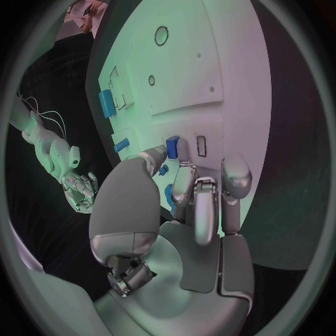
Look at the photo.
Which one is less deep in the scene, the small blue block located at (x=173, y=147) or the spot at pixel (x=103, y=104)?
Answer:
The small blue block located at (x=173, y=147).
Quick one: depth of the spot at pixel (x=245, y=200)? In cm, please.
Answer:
11.5 centimetres.
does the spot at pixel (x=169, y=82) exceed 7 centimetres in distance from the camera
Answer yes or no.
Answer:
Yes.
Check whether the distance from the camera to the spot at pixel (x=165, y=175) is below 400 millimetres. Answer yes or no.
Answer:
Yes.
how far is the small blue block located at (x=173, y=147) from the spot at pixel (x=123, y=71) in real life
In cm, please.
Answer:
15.0 centimetres.
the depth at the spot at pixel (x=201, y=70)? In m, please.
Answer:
0.075 metres.
